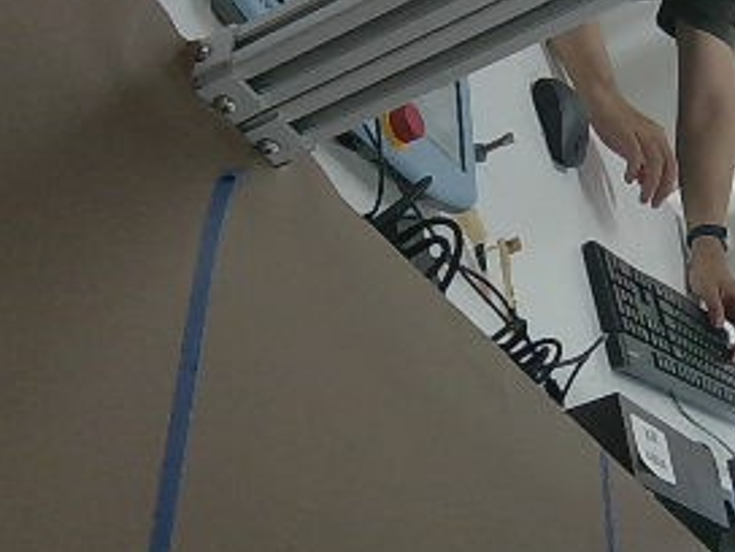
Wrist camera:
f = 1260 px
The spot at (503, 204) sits 116.4 cm from the camera.
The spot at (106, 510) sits 46.2 cm from the camera.
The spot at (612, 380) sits 124.8 cm from the camera.
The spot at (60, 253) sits 48.8 cm from the camera.
